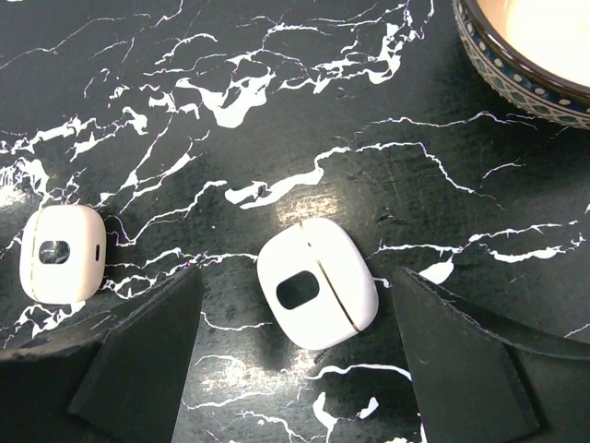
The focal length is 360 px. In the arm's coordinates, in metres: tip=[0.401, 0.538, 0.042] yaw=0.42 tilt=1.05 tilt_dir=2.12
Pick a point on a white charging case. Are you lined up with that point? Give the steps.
White charging case: pixel (316, 281)
Spot straight below the gripper: (295, 272)
Error right in the image ≈ 0.009 m
Error up in the image ≈ -0.004 m
Image right, in the arm's axes = (cos(yaw), sin(yaw)) = (cos(0.42), sin(0.42)) = (0.913, 0.408)
Image up, in the arm's axes = (-sin(yaw), cos(yaw)) = (-0.408, 0.913)
Move = error right × image right + error up × image up = 0.009 × (0.913, 0.408) + (-0.004) × (-0.408, 0.913) = (0.010, 0.000) m
New position = tip + move = (0.401, 0.538) + (0.010, 0.000) = (0.411, 0.538) m
Distance to move = √(0.010² + 0.000²) = 0.010 m
Lined up (within 0.02 m)? 0.010 < 0.02, so yes
